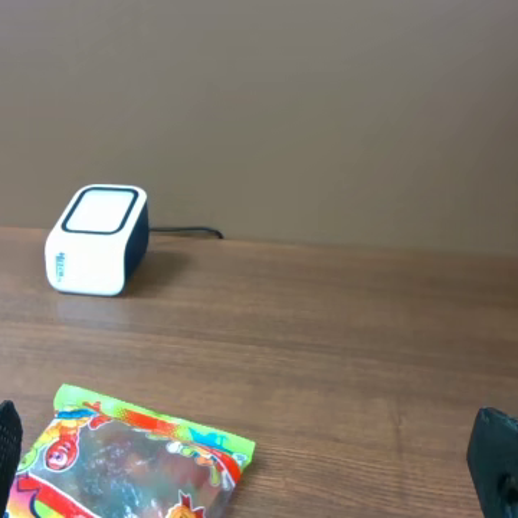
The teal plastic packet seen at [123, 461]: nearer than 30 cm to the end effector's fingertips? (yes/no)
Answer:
yes
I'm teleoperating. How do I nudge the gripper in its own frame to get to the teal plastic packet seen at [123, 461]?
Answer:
left: 6.8 cm, down: 13.7 cm, forward: 11.4 cm
